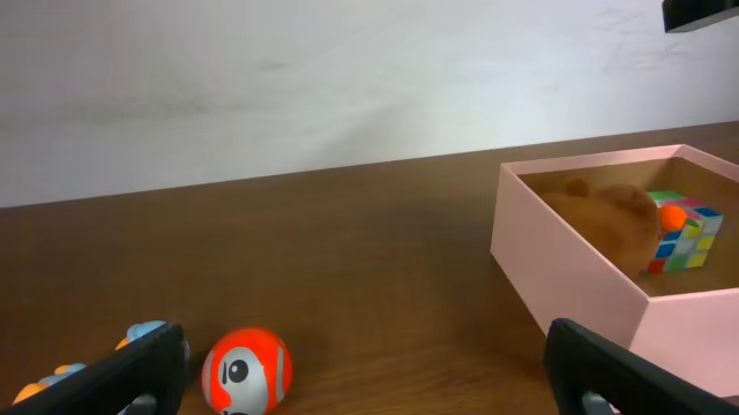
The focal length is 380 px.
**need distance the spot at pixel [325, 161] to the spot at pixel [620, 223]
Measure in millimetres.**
439 mm

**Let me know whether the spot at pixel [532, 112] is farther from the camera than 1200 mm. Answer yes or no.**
no

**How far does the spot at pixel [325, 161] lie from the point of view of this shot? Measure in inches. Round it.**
25 in

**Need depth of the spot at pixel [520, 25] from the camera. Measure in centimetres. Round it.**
57 cm

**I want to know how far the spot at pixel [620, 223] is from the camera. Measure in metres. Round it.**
0.30 m

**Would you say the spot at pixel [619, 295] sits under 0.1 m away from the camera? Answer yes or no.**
no

